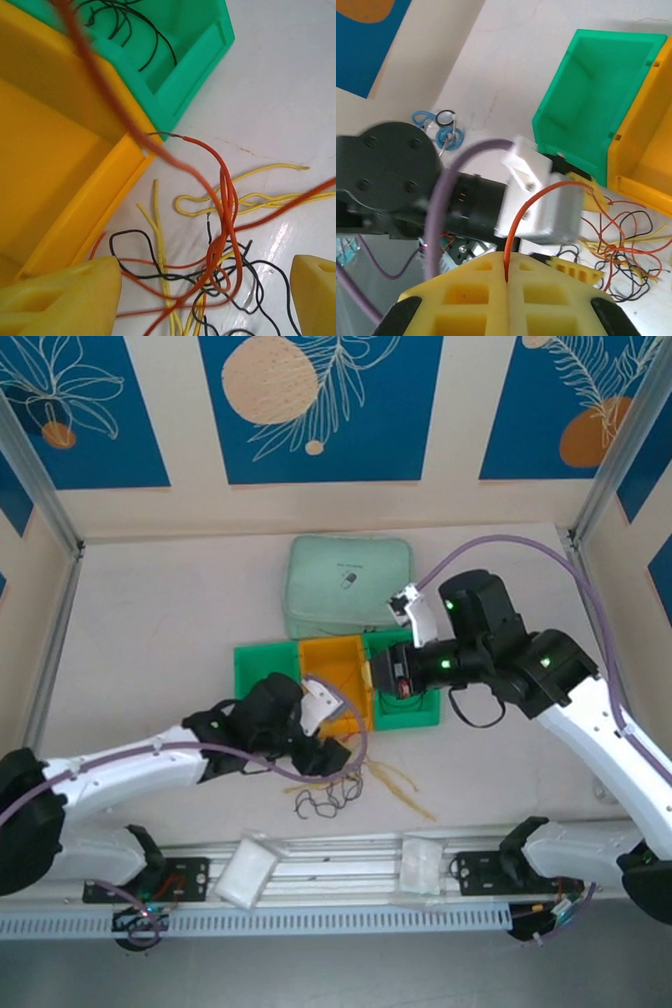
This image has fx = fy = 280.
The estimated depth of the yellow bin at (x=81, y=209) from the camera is 150 millimetres.
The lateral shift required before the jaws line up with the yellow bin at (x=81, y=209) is 67 millimetres to the left.
